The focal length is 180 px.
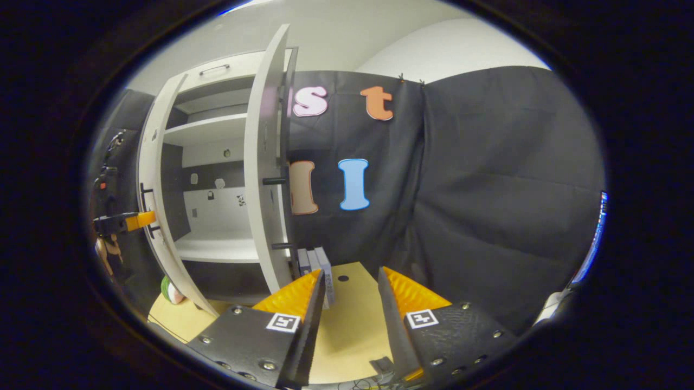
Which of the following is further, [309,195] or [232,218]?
[309,195]

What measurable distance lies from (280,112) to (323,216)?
0.707 m

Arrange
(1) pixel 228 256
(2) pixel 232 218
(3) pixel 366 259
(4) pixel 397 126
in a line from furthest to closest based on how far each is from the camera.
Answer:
(3) pixel 366 259
(4) pixel 397 126
(2) pixel 232 218
(1) pixel 228 256

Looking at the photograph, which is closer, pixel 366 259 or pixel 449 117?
pixel 449 117

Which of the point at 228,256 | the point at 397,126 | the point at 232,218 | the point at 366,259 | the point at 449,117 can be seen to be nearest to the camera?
the point at 228,256

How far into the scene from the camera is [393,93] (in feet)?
3.008

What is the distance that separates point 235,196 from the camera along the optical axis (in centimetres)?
64.0

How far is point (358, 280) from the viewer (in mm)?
854

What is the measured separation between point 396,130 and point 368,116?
0.640 feet

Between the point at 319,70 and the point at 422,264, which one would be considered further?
the point at 422,264

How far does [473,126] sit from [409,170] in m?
0.502

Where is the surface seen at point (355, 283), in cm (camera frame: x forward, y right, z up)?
(83.0, 4.7, -50.8)

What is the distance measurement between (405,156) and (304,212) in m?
0.697

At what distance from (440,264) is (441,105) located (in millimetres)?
1105

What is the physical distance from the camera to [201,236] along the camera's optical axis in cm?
57.1

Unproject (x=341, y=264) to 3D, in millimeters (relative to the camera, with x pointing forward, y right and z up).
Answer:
(1072, -39, -484)

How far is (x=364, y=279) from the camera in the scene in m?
0.862

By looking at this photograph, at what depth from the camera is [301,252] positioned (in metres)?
0.663

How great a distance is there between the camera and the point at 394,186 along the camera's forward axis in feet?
3.288

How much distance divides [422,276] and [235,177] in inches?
54.34

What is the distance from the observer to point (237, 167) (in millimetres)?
620

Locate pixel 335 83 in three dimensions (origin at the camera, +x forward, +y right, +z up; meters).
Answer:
(0.845, -0.073, 0.814)

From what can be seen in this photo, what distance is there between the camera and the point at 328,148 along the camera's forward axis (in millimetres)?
922
